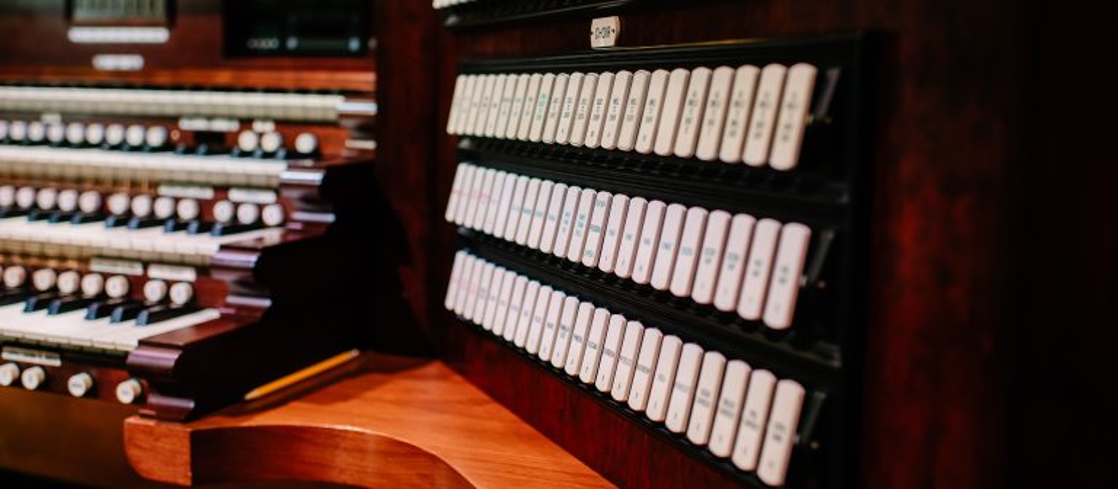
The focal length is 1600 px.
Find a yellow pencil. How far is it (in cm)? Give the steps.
Pixel: (302, 374)
Endpoints: (245, 398), (360, 351)
Apparent size = √((360 - 245)² + (398 - 351)²) = 124 px
True size ≈ 11.5 cm
Distance = focal length · true size / apparent size = 1600 · 11.5 / 124 = 148.4 cm
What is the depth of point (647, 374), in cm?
113.4
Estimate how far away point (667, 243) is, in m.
1.107
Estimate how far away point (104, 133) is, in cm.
167.3
